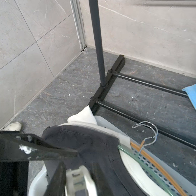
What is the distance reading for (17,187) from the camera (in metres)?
0.12

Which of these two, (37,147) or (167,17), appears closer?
(37,147)

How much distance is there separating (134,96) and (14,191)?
0.46 meters

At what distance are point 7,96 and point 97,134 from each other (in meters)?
0.48

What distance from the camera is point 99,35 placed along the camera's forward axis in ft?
1.14

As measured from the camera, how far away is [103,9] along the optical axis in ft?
1.89

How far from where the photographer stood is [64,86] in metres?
0.59

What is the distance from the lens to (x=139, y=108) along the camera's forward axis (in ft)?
1.57

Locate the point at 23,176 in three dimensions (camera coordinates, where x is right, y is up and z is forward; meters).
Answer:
(-0.091, -0.089, 0.135)

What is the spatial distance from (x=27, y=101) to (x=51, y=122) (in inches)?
9.65

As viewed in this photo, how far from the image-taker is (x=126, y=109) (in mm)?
482

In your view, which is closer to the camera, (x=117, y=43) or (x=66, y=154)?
(x=66, y=154)

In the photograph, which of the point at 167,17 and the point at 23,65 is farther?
the point at 23,65

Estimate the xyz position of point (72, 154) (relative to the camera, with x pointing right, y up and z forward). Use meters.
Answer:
(-0.025, -0.051, 0.114)

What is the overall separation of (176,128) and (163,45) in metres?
0.32

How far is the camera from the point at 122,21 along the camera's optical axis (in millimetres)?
564

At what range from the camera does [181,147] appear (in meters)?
0.40
